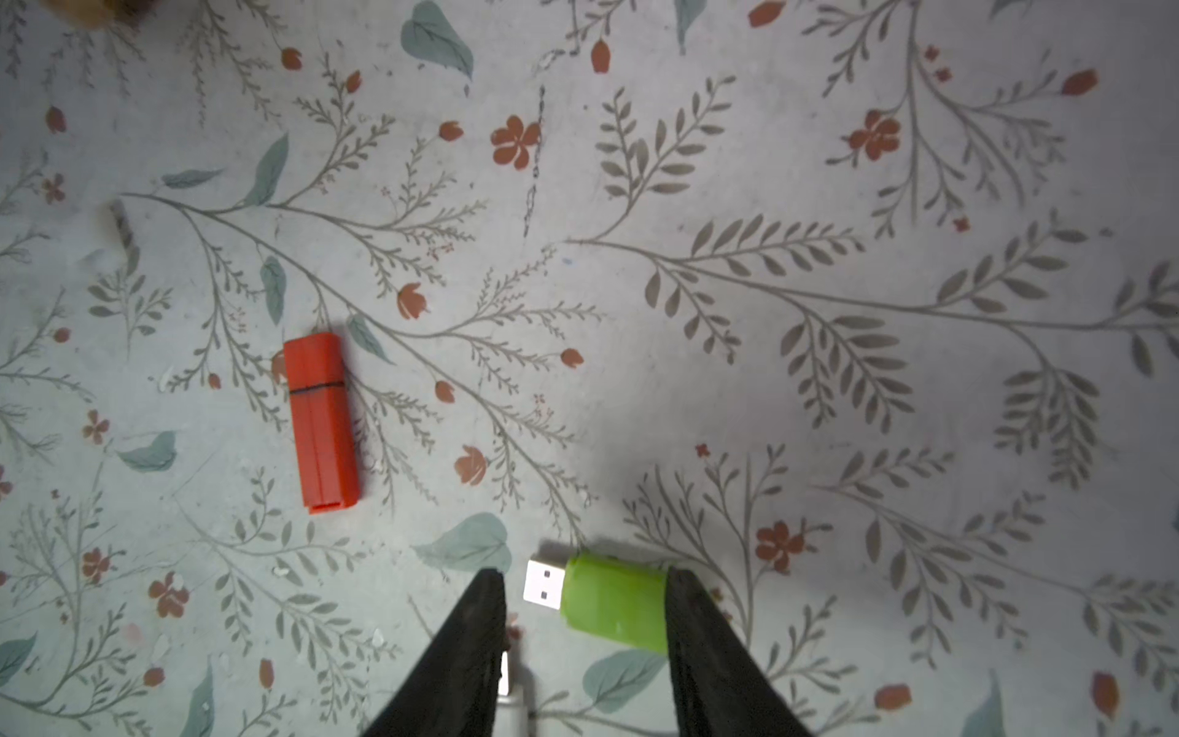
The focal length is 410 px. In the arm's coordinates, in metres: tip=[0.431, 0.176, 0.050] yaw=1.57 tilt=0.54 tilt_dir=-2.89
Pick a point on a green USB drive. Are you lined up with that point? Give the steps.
Green USB drive: pixel (606, 603)
Spot straight below the gripper: (603, 541)
Error right in the picture ≈ 0.002 m
Error up in the picture ≈ -0.014 m
Picture right, in the arm's axes = (cos(yaw), sin(yaw)) = (cos(1.57), sin(1.57)) = (0.001, 1.000)
Picture up, in the arm's axes = (-sin(yaw), cos(yaw)) = (-1.000, 0.001)
Move = error right * picture right + error up * picture up = 0.002 * (0.001, 1.000) + (-0.014) * (-1.000, 0.001) = (0.014, 0.002) m
New position = tip + move = (0.431, 0.176) + (0.014, 0.002) = (0.445, 0.178) m
Distance to move = sqrt(0.014^2 + 0.002^2) = 0.014 m
Lined up (within 0.02 m)? 0.014 < 0.02, so yes
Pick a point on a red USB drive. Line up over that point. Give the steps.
Red USB drive: pixel (320, 422)
Spot straight below the gripper: (603, 541)
Error right in the picture ≈ -0.094 m
Error up in the picture ≈ 0.034 m
Picture right, in the arm's axes = (cos(yaw), sin(yaw)) = (cos(1.57), sin(1.57)) = (0.001, 1.000)
Picture up, in the arm's axes = (-sin(yaw), cos(yaw)) = (-1.000, 0.001)
Move = error right * picture right + error up * picture up = -0.094 * (0.001, 1.000) + 0.034 * (-1.000, 0.001) = (-0.034, -0.094) m
New position = tip + move = (0.431, 0.176) + (-0.034, -0.094) = (0.397, 0.082) m
Distance to move = sqrt((-0.034)^2 + (-0.094)^2) = 0.100 m
Lined up already (within 0.02 m)? 0.100 >= 0.02, so no
